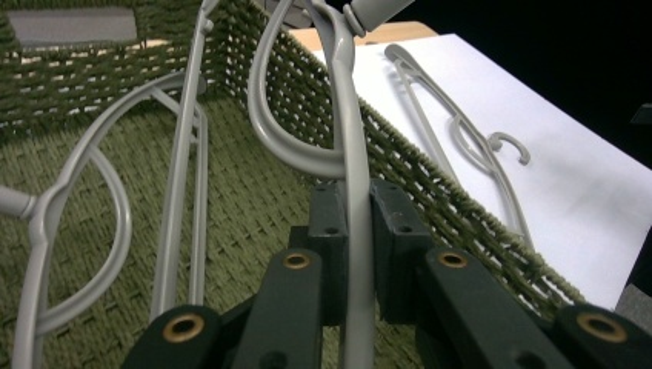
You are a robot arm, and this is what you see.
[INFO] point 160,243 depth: 17 cm
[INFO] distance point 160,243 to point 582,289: 41 cm
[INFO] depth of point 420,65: 60 cm
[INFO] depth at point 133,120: 31 cm
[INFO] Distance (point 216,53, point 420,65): 39 cm
